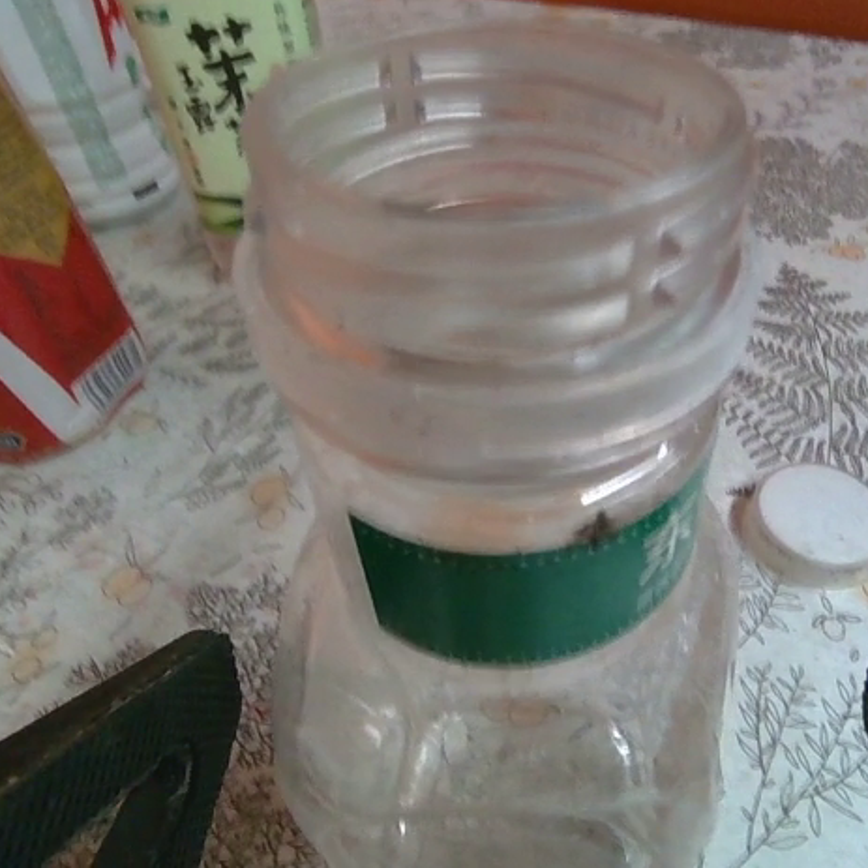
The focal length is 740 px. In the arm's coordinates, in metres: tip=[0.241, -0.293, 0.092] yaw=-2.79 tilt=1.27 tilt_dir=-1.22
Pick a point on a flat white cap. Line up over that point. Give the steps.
Flat white cap: at (810, 523)
Where the gripper would land: (551, 863)
Gap right in the picture ≈ 0.075 m
Gap up in the picture ≈ 0.083 m
Picture right, in the arm's axes = (cos(yaw), sin(yaw)) = (cos(-2.79), sin(-2.79)) = (-0.939, -0.344)
Picture up, in the arm's axes = (-sin(yaw), cos(yaw)) = (0.344, -0.939)
Move = gap right * picture right + gap up * picture up = 0.075 * (-0.939, -0.344) + 0.083 * (0.344, -0.939) = (-0.042, -0.104) m
Target = tip + move = (0.241, -0.293) + (-0.042, -0.104) = (0.199, -0.397) m
Length of the move = sqrt((-0.042)^2 + (-0.104)^2) = 0.112 m
Lined up already (within 0.02 m)? 0.112 >= 0.02, so no
